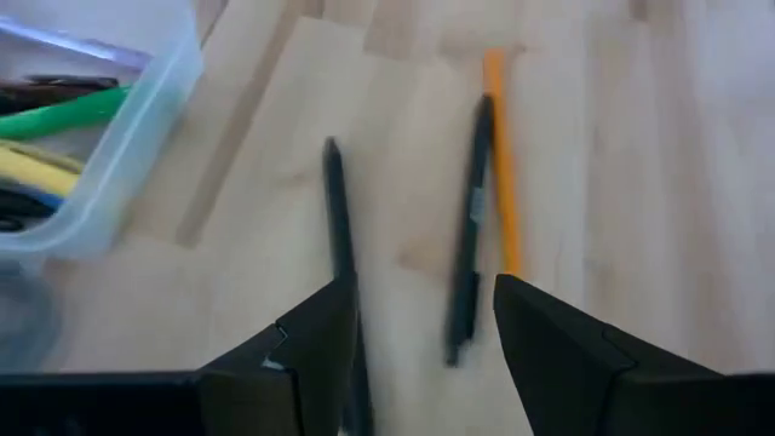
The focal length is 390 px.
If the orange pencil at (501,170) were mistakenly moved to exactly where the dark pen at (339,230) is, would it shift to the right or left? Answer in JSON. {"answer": "left"}
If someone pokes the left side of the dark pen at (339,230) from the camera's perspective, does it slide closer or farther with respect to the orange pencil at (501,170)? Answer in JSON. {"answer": "closer"}
